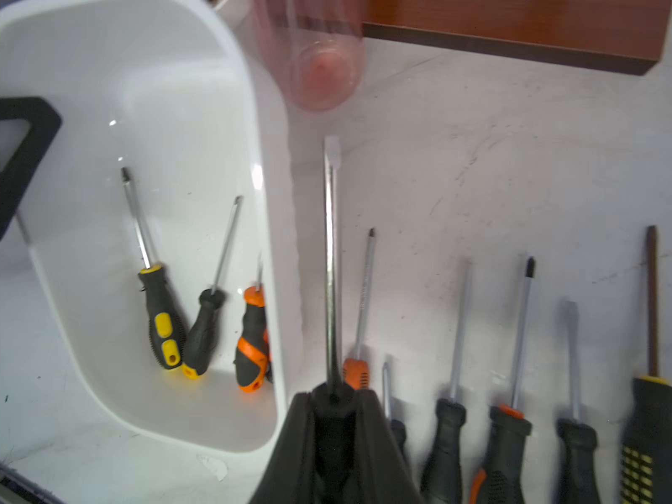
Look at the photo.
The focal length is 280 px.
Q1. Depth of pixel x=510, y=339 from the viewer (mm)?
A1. 213mm.

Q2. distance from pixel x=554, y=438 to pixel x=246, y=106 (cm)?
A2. 27.1cm.

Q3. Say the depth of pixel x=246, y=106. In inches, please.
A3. 4.6in.

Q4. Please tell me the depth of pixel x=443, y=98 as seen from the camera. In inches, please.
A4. 10.0in.

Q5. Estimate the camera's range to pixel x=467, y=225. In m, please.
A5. 0.232m.

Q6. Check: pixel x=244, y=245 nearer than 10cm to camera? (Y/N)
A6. N.

